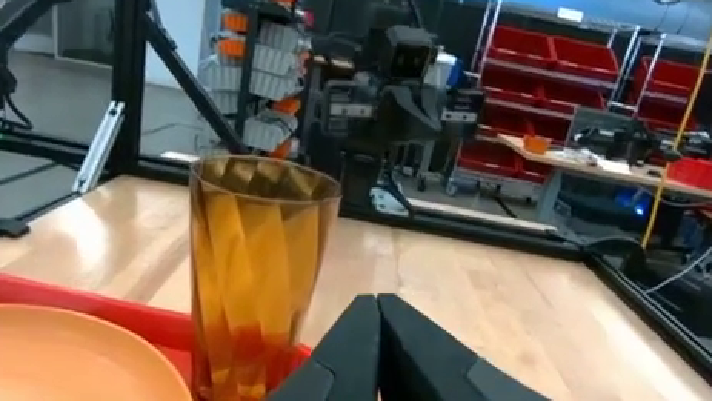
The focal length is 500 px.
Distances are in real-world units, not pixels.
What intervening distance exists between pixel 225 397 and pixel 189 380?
0.050 metres

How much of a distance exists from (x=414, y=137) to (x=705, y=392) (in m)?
0.363

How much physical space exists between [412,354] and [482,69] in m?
4.228

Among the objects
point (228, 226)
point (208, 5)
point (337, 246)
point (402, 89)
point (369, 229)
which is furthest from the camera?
point (208, 5)

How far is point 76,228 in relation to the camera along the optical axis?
20.48 inches

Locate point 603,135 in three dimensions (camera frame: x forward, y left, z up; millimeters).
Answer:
(2553, -1226, 318)

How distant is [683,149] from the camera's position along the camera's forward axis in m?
2.776

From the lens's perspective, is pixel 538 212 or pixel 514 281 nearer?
pixel 514 281

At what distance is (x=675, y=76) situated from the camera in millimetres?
4082

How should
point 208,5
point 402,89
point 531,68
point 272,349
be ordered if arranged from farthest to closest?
point 208,5 → point 531,68 → point 402,89 → point 272,349

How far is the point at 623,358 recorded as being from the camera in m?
0.498

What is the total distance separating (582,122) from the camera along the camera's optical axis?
272.1 cm

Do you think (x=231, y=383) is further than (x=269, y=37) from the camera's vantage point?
No

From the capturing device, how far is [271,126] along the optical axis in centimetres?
274.3

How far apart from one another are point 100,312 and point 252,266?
17.2 centimetres

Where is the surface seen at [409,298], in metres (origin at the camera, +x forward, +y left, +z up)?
(0.524, -0.056, -0.105)

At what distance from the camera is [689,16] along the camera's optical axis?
15.372ft

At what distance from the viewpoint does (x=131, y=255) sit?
488 millimetres

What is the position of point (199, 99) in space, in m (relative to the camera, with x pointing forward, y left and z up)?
(0.704, 0.225, 0.145)

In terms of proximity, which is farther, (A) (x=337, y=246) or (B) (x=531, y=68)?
(B) (x=531, y=68)

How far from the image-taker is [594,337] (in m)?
0.531

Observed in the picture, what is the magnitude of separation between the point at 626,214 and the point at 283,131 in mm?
2108

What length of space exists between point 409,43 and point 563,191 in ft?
8.740
